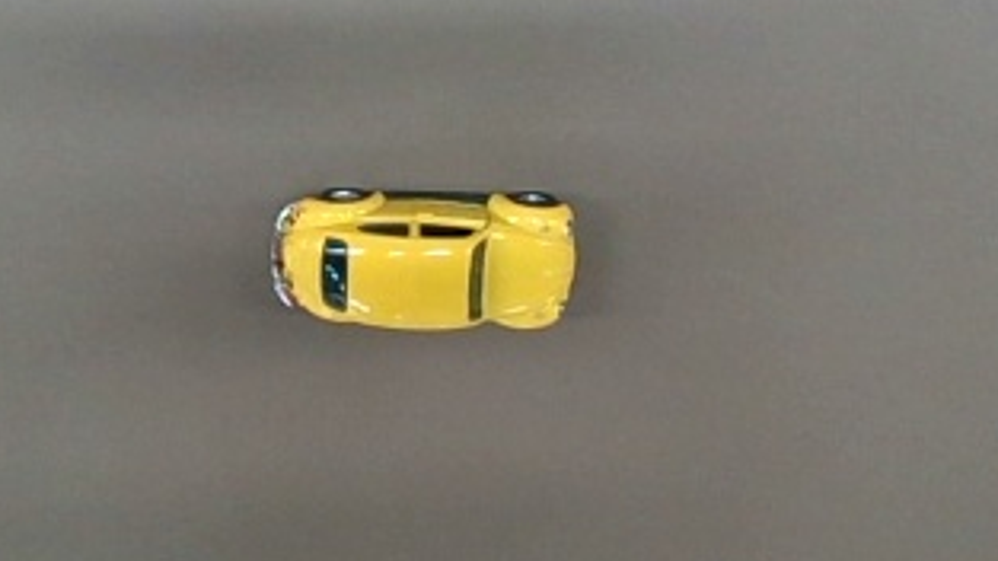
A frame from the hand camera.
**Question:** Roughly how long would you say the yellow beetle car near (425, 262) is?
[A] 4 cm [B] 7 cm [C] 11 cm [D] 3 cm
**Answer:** [C]

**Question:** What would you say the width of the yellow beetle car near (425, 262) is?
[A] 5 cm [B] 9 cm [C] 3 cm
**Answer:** [A]

